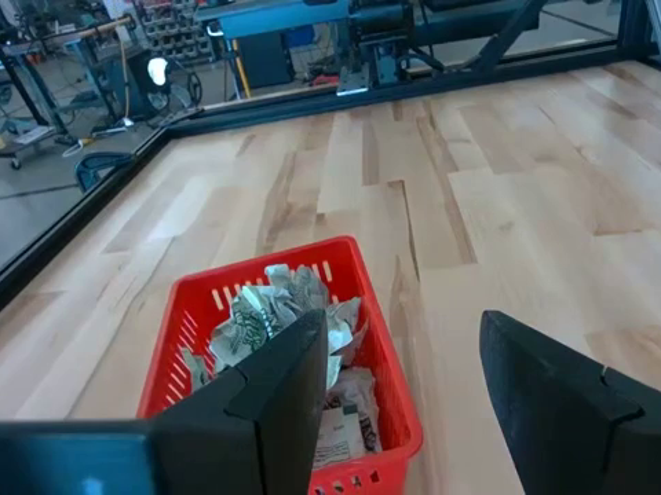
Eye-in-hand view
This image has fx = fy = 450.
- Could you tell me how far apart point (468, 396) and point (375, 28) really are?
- About 595 mm
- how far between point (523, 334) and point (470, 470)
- About 111 mm
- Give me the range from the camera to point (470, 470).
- About 170 mm
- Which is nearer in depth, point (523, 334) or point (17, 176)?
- Point (523, 334)
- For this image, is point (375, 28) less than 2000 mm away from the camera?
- Yes
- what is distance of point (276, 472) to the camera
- About 66 mm
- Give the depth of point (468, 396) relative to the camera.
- About 194 mm
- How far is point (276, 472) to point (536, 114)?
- About 409 mm
